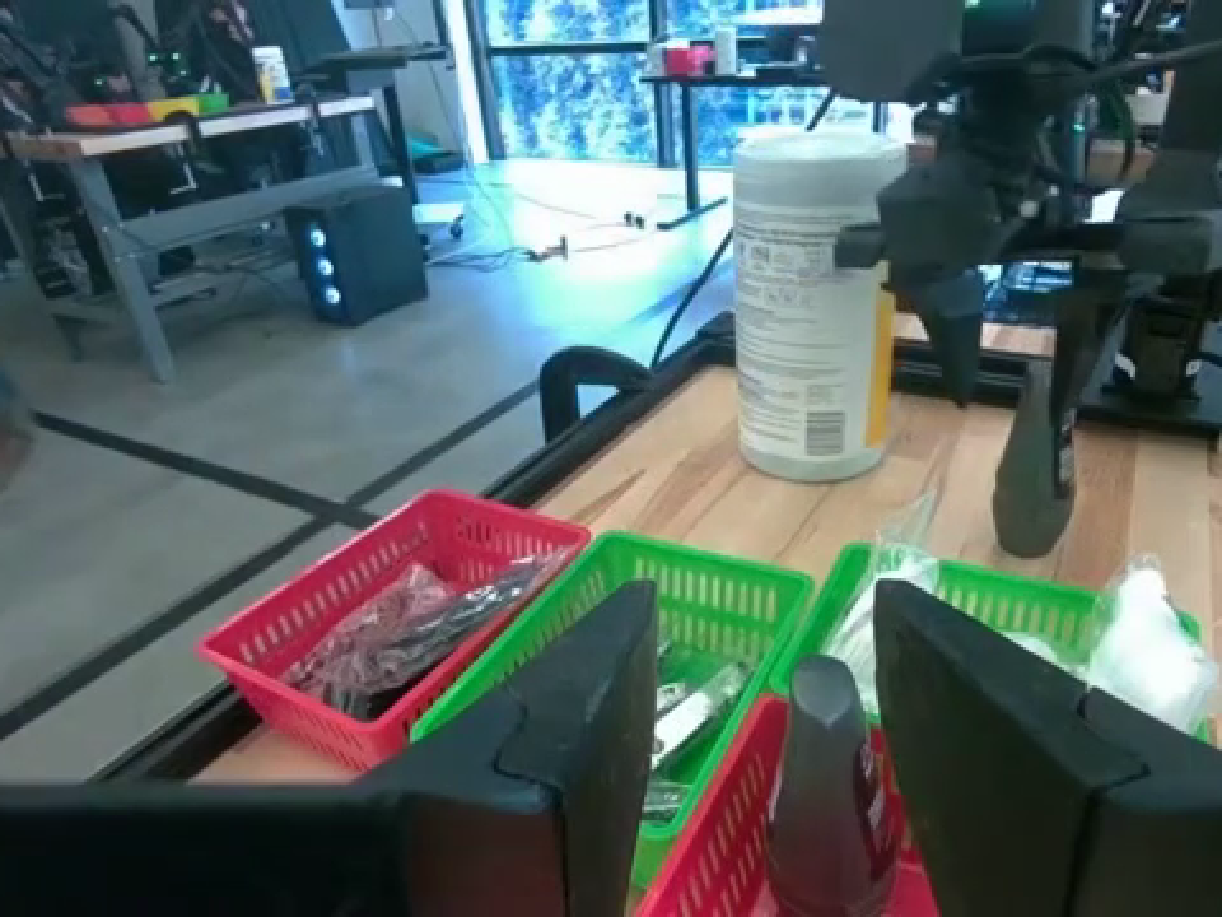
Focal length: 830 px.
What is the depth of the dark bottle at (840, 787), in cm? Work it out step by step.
Actual size ≈ 3.2 cm
Edge pixels: (777, 787), (882, 787)
Size in the image = 882 - 777 = 105 px
Distance from the camera = focal length · actual size / size in the image = 830 · 3.2 / 105 = 25.3 cm
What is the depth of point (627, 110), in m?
5.07
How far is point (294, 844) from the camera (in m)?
0.03
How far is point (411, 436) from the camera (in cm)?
259.1
